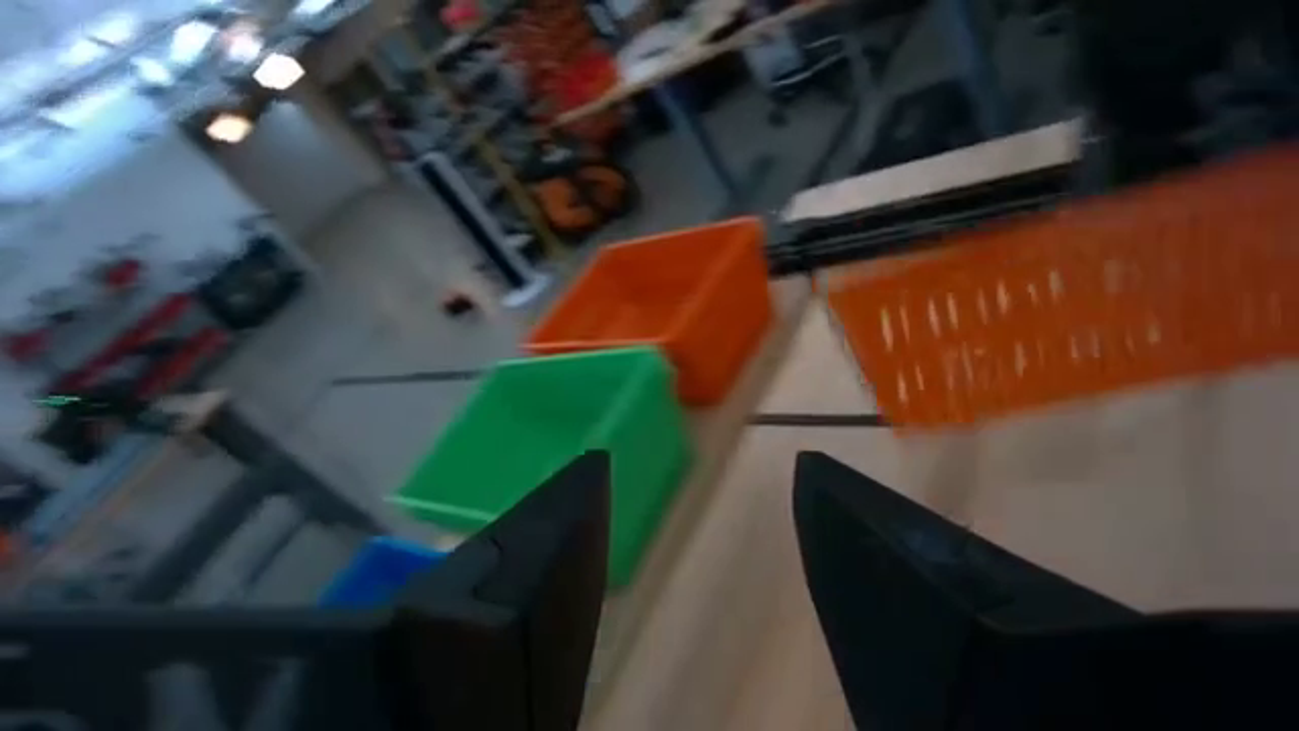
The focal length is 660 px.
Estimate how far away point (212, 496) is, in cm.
292.5
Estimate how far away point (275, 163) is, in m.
4.394
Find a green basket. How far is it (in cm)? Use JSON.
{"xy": [557, 407], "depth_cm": 42.3}
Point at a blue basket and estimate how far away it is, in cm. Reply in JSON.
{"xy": [386, 565], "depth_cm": 36.5}
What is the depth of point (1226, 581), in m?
0.327
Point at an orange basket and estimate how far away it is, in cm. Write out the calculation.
Position in the image: (1129, 291)
Edge pixels: (1060, 210), (1109, 388)
Span in the image = sqrt((1109 - 1060)**2 + (388 - 210)**2) = 185 px
Physical span ~ 5.6 cm
Depth = focal length * physical span / span in the image = 660 * 5.6 / 185 = 20.0 cm
